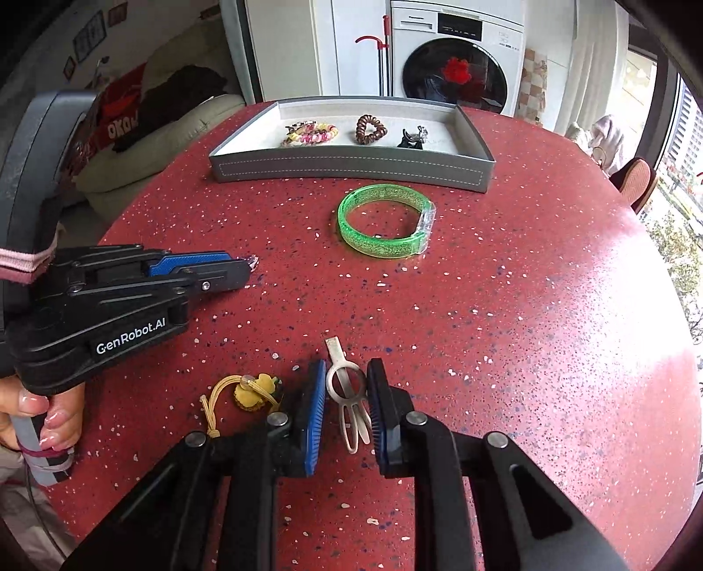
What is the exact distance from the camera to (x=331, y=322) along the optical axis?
0.517 feet

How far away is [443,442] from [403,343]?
8.5cm

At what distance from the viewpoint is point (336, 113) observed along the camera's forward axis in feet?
1.161

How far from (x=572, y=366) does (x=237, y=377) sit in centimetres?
20.8

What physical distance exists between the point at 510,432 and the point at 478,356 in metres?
0.048

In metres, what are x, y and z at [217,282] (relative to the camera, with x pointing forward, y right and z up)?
(0.144, -0.073, 0.010)

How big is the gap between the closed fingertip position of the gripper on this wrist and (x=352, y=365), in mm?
8

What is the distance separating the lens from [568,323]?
14.2 centimetres

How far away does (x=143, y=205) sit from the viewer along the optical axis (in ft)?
0.908

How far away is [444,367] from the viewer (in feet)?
0.448

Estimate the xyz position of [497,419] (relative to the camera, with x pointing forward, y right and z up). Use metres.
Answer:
(0.117, 0.081, -0.063)

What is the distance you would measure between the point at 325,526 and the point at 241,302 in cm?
14.3

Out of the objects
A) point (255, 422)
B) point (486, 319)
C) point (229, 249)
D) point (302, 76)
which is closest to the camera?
point (255, 422)

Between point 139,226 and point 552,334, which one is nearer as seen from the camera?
point 552,334

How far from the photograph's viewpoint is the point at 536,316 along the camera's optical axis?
14.8 cm

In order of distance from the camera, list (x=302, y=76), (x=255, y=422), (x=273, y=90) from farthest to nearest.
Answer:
1. (x=273, y=90)
2. (x=302, y=76)
3. (x=255, y=422)

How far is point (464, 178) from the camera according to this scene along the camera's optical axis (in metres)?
0.214

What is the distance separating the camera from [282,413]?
0.257 ft

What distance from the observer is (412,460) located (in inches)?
2.54

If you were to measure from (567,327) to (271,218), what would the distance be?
0.246 meters

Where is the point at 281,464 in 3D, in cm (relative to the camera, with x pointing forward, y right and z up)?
(6.3, -1.7, -4.5)

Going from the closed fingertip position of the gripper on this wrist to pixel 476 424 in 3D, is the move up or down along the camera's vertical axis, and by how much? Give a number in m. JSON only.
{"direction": "down", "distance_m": 0.028}

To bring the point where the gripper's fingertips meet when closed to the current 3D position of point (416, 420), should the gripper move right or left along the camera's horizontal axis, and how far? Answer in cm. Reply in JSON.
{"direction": "right", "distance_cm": 2.1}

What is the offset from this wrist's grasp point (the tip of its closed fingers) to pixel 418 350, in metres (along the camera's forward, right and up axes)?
(0.015, 0.040, 0.009)

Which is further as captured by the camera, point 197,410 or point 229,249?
point 229,249

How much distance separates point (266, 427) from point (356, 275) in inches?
4.77

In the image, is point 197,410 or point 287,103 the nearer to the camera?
point 197,410
